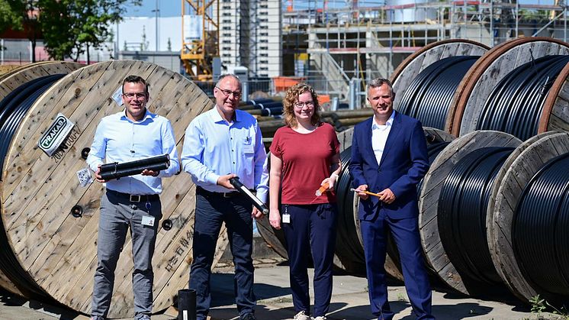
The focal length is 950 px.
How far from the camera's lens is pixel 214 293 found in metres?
9.16

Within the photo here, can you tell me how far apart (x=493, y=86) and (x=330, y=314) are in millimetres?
4830

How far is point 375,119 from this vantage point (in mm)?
7129

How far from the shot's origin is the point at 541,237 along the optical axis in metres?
7.88

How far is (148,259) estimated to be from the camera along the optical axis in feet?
22.7

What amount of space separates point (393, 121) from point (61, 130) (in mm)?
2691

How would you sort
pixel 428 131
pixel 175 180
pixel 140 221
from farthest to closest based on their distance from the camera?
pixel 428 131 > pixel 175 180 > pixel 140 221

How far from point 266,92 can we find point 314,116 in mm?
27043

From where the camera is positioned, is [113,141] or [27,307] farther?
[27,307]

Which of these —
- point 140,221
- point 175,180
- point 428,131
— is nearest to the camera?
point 140,221

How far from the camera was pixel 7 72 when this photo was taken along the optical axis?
961 cm

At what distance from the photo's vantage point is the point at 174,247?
8336 millimetres

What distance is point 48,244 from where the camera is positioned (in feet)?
25.1

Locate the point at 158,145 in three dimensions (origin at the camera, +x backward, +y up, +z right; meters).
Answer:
(-7.00, 0.11, -0.93)

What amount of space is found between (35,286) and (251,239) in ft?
7.09

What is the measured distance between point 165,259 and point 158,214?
1408 millimetres

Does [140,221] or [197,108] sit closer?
[140,221]

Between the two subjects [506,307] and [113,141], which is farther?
[506,307]

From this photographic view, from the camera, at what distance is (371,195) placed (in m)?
6.99

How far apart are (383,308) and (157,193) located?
189 centimetres

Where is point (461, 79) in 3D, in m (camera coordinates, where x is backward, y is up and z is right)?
(-12.18, 1.03, 2.27)

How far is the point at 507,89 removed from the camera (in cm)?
1127

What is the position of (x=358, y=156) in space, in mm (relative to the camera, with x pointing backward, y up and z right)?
(-7219, 29, 562)
